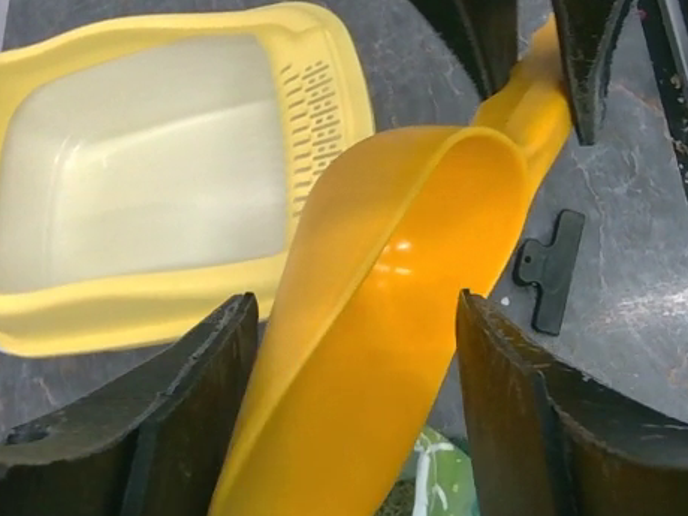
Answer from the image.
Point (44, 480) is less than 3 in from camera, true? Yes.
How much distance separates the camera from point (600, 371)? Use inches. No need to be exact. It's 19 in away.
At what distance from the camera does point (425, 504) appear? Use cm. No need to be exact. Roughly 28 cm from the viewpoint.
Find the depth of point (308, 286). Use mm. It's about 134 mm away.
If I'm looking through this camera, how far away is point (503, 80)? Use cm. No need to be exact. It's about 20 cm away.
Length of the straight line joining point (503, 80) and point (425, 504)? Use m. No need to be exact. Around 0.18 m, point to point.
